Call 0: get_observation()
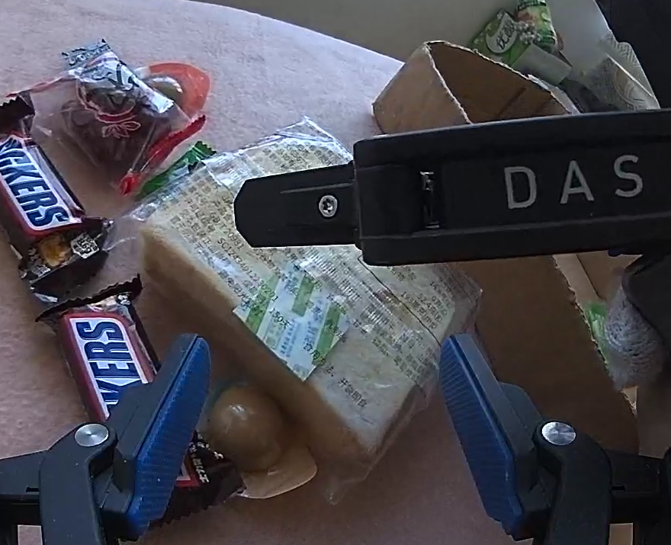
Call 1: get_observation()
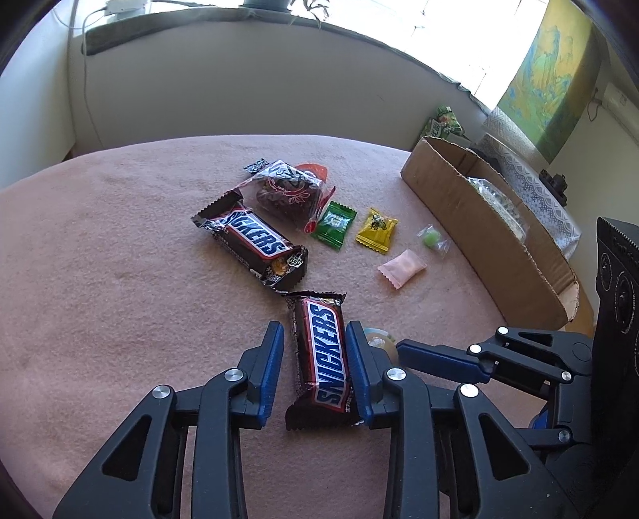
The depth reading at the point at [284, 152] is 24.3cm.
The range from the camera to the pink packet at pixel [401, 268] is 18.0cm.
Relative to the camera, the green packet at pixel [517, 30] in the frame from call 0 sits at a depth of 77.0cm.
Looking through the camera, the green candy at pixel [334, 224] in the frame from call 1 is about 18.8cm away.
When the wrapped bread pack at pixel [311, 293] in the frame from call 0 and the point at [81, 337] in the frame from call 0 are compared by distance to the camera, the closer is the point at [81, 337] in the frame from call 0.
